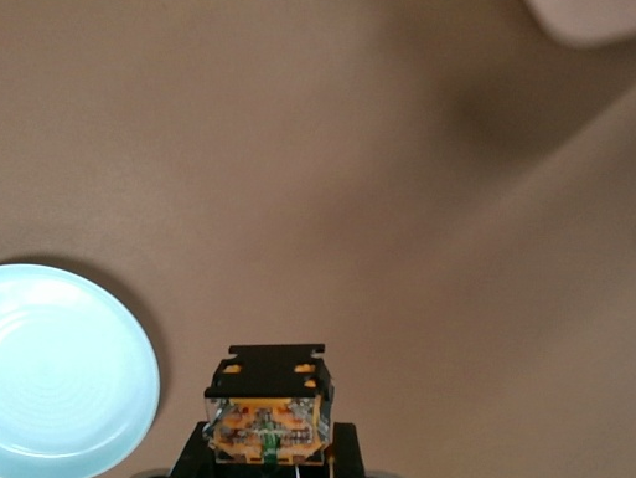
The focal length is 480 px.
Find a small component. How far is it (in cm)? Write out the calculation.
Location: (268, 397)
Endpoints: (206, 405), (330, 405)
Size in pixels = 330 - 206 = 124 px
Physical size ≈ 3.5 cm
Distance = focal length · physical size / size in pixels = 480 · 3.5 / 124 = 13.5 cm
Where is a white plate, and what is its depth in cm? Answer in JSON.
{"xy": [34, 375], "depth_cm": 37.6}
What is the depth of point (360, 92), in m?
0.355
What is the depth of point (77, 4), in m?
0.322
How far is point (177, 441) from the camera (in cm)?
41.0
